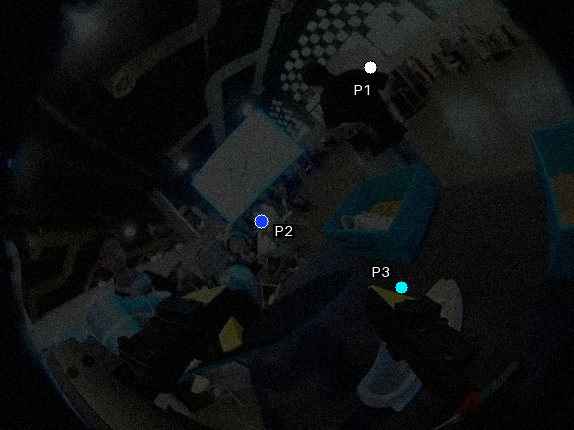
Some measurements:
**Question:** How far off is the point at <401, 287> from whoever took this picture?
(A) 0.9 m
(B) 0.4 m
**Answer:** (B)

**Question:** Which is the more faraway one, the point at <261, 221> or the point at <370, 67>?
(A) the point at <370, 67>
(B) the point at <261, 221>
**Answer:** (A)

